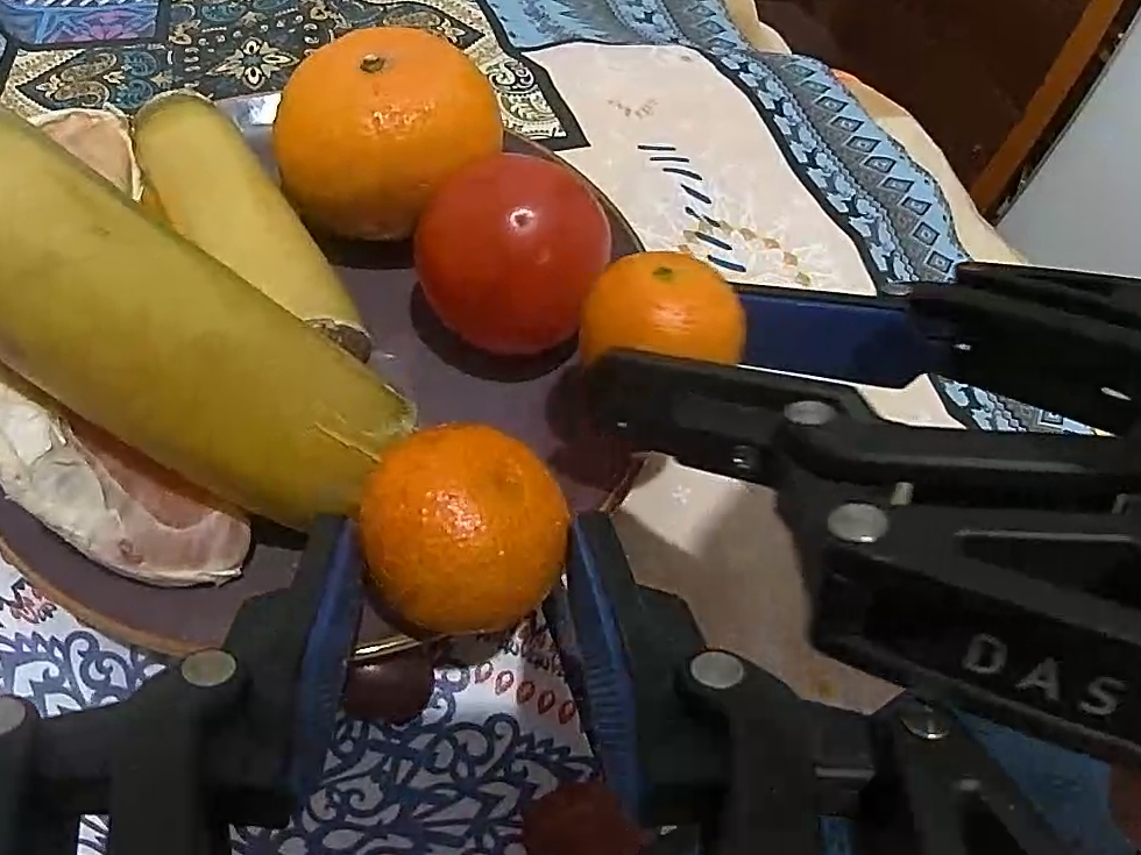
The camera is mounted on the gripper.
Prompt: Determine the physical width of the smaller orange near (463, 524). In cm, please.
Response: 3.4

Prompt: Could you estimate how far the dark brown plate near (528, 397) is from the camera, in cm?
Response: 18.1

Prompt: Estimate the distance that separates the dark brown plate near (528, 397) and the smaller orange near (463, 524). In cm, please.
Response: 7.6

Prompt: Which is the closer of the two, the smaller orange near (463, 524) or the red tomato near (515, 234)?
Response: smaller orange

